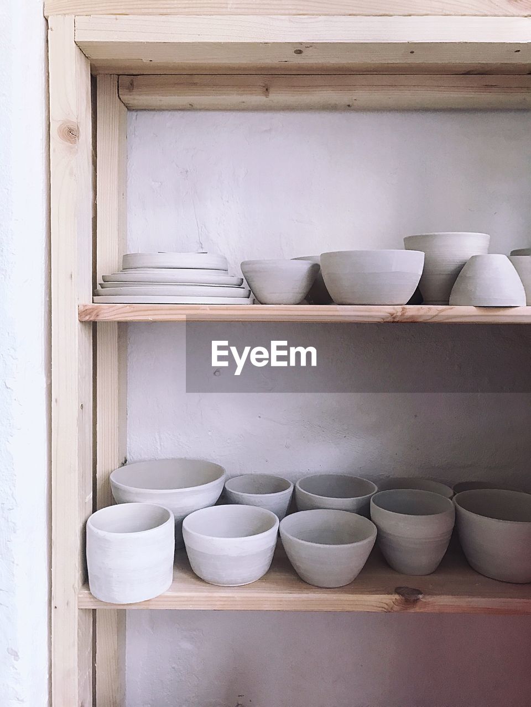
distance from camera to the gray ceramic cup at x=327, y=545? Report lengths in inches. 37.9 inches
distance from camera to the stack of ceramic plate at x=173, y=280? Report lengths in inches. 38.8 inches
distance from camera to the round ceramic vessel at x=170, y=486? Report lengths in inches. 46.5 inches
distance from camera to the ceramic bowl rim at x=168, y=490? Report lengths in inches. 41.2 inches
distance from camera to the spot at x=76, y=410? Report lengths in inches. 38.0 inches
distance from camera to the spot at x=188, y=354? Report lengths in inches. 47.4 inches
